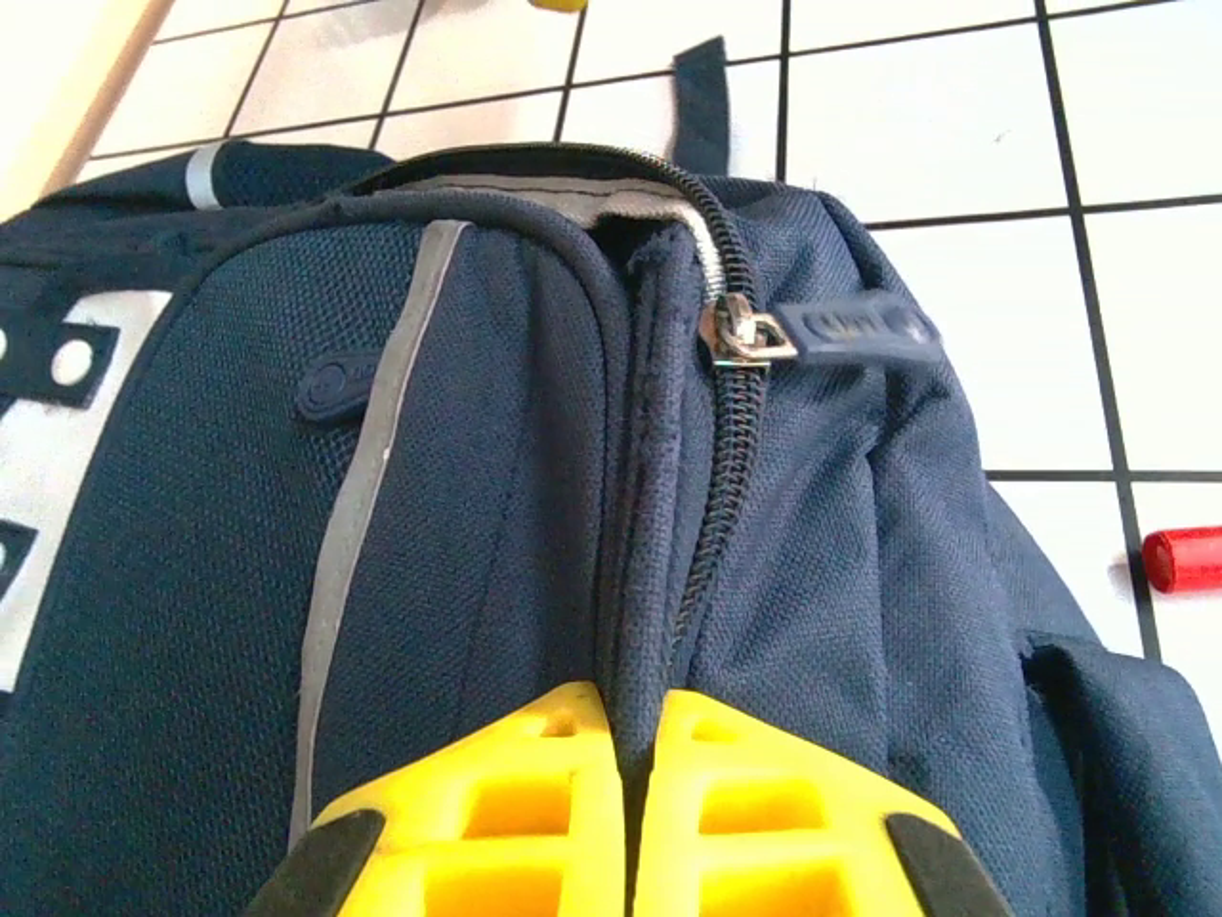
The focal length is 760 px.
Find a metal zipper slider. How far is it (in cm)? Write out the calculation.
Location: (739, 335)
Endpoints: (724, 294), (760, 365)
Size in the image = √((760 - 724)² + (365 - 294)²) = 80 px
Actual size ≈ 1.1 cm
Distance = focal length · actual size / size in the image = 760 · 1.1 / 80 = 10.5 cm
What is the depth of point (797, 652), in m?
0.100
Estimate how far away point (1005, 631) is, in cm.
10.8
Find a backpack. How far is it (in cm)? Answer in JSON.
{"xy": [409, 447], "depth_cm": 11.8}
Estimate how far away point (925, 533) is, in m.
0.111
